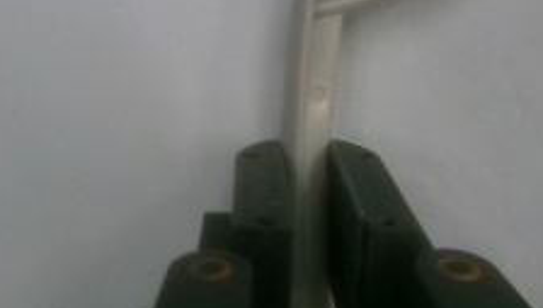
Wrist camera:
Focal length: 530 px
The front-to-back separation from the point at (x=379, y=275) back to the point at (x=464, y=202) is 4 centimeters.
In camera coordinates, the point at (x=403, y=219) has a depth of 7 centimeters.
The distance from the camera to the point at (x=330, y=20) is 9 centimeters.
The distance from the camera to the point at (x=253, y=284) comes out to 7 centimeters.
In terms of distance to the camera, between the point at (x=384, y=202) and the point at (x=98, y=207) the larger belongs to the point at (x=98, y=207).
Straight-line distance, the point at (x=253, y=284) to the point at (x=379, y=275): 2 centimeters.
